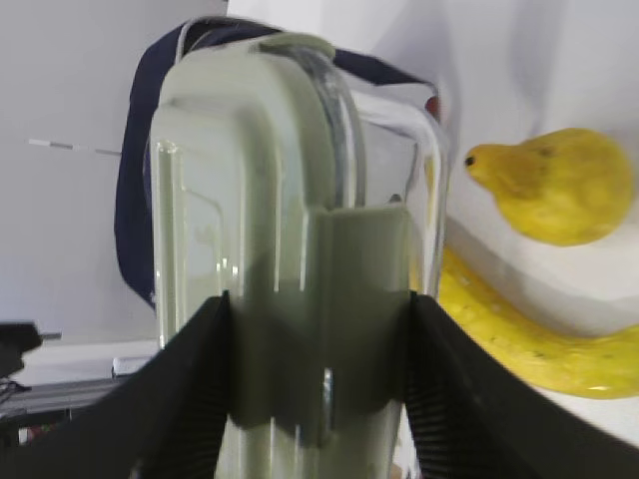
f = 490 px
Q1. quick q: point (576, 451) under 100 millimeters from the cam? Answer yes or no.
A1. yes

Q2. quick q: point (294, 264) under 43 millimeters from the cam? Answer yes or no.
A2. no

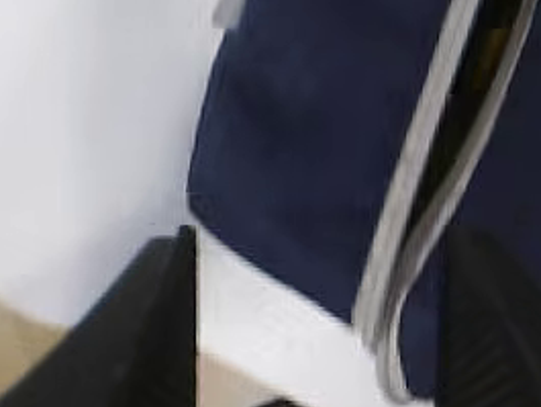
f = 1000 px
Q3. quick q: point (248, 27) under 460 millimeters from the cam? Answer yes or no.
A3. yes

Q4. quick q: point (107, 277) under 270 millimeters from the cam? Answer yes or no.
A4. no

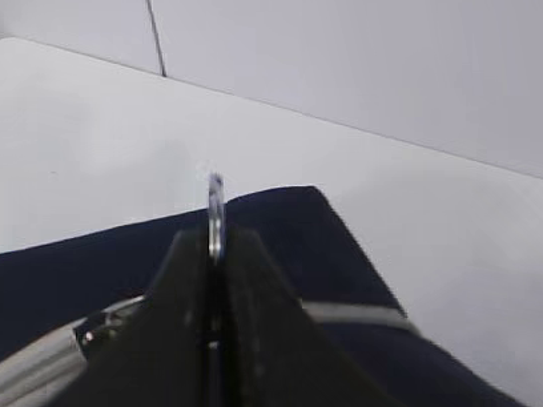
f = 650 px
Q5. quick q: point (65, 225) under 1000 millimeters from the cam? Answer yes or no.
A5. yes

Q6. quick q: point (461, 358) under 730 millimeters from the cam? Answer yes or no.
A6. yes

